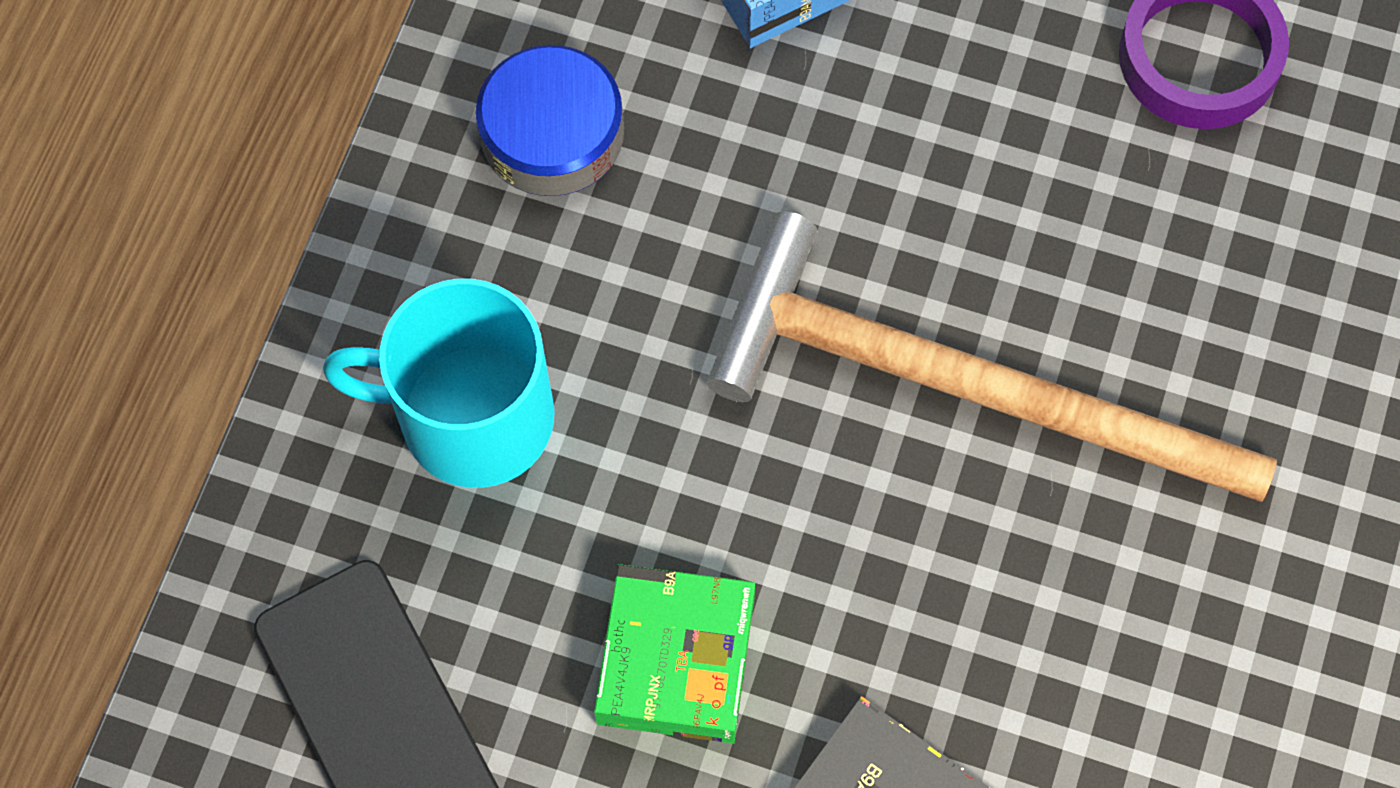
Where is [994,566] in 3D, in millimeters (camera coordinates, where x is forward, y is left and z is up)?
(1340, -162, -95)

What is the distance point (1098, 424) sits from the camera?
4.409 feet

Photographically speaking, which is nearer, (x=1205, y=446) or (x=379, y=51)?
(x=1205, y=446)

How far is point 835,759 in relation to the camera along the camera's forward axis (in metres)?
1.28

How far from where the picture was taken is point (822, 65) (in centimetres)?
145.3

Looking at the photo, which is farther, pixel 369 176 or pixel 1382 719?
pixel 369 176

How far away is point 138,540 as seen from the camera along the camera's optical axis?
215.3 cm

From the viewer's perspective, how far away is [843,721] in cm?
129.1

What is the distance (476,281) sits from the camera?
4.274ft

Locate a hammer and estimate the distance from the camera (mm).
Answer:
[953, 372], 1355 mm

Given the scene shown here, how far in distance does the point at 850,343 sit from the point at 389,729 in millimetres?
331

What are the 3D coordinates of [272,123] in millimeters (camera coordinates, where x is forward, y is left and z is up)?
(2301, 404, 256)

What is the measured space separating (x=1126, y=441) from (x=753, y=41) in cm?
33.0

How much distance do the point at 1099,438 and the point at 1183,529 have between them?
0.225ft

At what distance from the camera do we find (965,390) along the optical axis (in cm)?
135.7

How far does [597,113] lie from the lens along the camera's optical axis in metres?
1.40

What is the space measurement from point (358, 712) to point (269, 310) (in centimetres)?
98.1

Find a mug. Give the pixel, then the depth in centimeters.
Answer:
(460, 379), 137.9 centimeters

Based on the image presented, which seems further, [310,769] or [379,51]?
[379,51]
